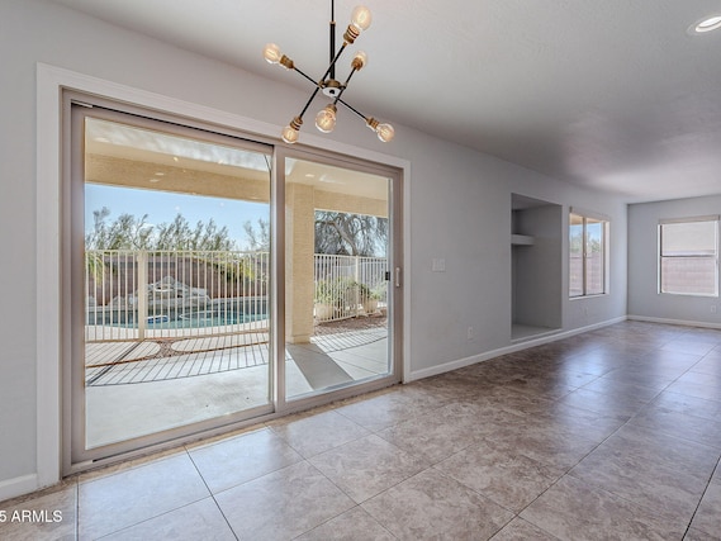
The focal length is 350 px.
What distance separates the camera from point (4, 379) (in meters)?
1.85

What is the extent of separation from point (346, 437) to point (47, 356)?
1.77m

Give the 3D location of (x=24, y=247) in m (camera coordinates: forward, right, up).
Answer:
(1.89, -1.74, 0.12)

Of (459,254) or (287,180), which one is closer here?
(287,180)

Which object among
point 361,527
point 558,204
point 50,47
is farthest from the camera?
point 558,204

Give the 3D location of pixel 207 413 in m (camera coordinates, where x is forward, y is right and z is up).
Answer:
(2.68, -1.15, -1.08)

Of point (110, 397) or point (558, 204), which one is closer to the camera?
point (110, 397)

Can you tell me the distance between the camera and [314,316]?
11.1 feet

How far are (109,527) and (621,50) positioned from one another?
3797 millimetres

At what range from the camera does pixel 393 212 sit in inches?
137

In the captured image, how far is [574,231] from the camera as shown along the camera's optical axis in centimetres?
593

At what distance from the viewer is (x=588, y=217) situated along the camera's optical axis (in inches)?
240

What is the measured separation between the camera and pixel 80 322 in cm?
210

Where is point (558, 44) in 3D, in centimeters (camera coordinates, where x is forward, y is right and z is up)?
(211, 123, 140)

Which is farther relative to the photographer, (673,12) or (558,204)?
(558,204)

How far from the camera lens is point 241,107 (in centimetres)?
254

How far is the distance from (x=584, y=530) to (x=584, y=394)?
1892mm

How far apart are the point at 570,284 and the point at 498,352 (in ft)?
7.71

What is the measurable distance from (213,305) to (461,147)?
3.14m

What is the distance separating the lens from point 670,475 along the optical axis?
1.86 metres

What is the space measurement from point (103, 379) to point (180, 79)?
2291 millimetres

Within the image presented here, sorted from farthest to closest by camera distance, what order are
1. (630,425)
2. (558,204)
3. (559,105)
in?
(558,204) → (559,105) → (630,425)

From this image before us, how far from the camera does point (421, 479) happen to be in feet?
6.22
